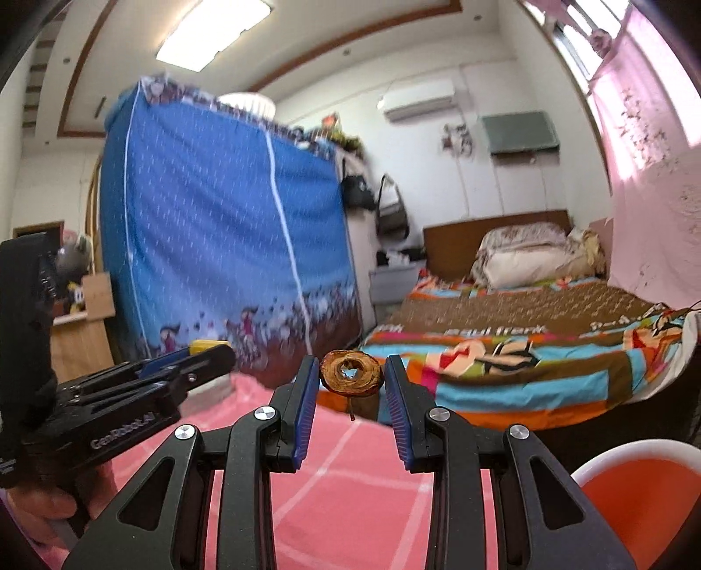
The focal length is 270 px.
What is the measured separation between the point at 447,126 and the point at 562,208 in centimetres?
137.0

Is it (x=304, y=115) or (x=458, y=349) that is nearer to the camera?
(x=458, y=349)

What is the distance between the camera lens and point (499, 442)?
64mm

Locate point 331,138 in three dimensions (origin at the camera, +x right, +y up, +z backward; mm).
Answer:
(-148, 1425, -2197)

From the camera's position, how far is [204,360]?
143 millimetres

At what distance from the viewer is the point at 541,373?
1.447 ft

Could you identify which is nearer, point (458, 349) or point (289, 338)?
point (458, 349)

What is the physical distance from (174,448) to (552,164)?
288.0 cm

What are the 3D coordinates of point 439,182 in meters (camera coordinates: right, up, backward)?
(0.885, 1.063, -2.333)

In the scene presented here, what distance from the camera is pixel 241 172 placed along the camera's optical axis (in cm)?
109.7

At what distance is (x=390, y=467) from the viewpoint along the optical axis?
229mm

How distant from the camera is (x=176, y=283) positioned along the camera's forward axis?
2.637 feet

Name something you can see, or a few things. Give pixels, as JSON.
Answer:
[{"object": "dried fruit ring", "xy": [351, 372]}]

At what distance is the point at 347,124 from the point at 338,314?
225.8 cm

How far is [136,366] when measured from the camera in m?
0.140

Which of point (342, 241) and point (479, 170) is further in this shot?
point (479, 170)

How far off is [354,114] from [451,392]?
10.016 feet

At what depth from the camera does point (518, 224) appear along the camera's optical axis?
197.1cm
